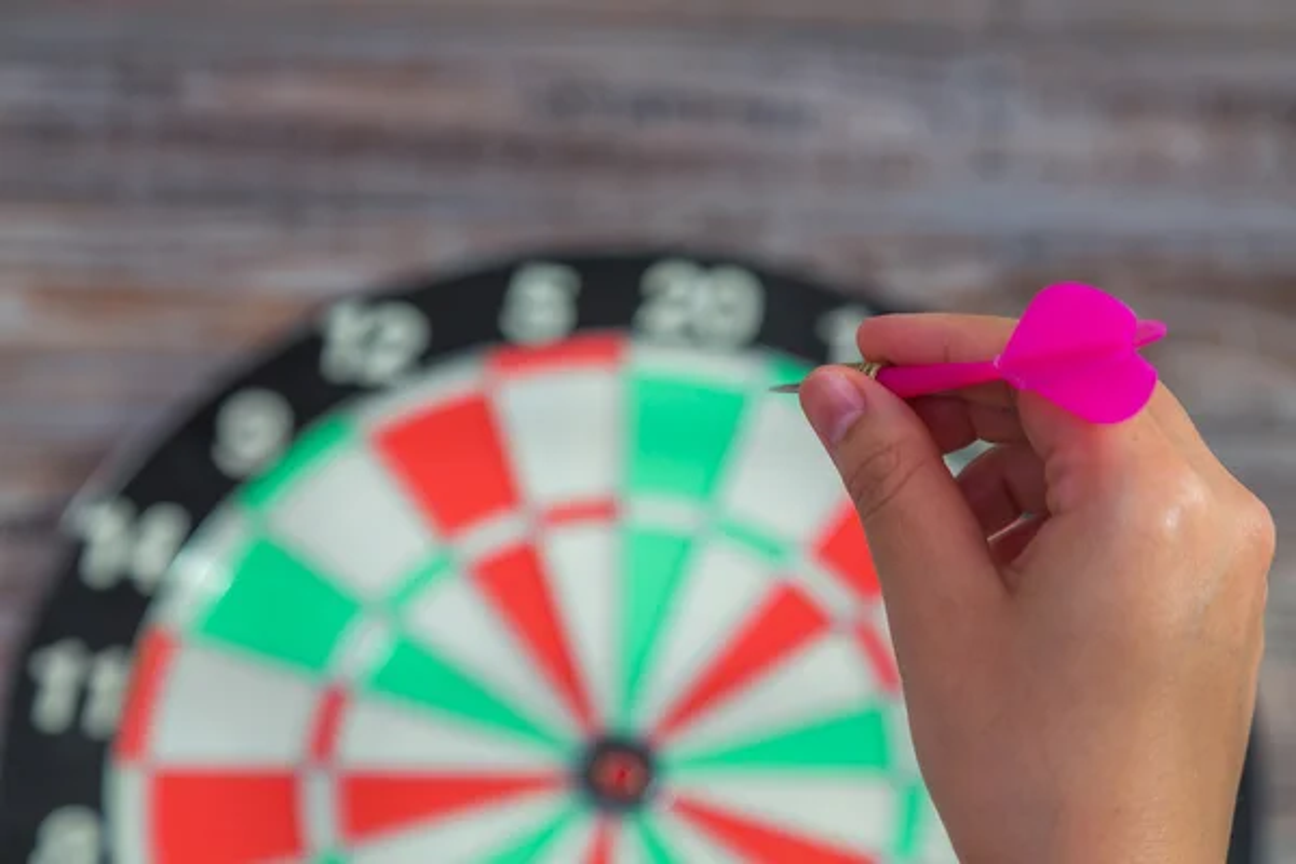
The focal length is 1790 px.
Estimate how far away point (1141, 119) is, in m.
0.573
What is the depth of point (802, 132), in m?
0.568
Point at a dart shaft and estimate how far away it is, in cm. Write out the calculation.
Pixel: (936, 376)
Edge pixels: (878, 381), (999, 372)
Span in pixels = √((999 - 878)² + (381 - 372)²) = 121 px
Real span ≈ 2.6 cm
Depth = focal length × real span / span in pixels = 1790 × 2.6 / 121 = 38.5 cm
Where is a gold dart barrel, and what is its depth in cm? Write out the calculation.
Pixel: (845, 366)
Edge pixels: (770, 392), (886, 363)
Span in pixels = √((886 - 770)² + (392 - 363)²) = 120 px
Real span ≈ 2.7 cm
Depth = focal length × real span / span in pixels = 1790 × 2.7 / 120 = 40.3 cm
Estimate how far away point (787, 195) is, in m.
0.566
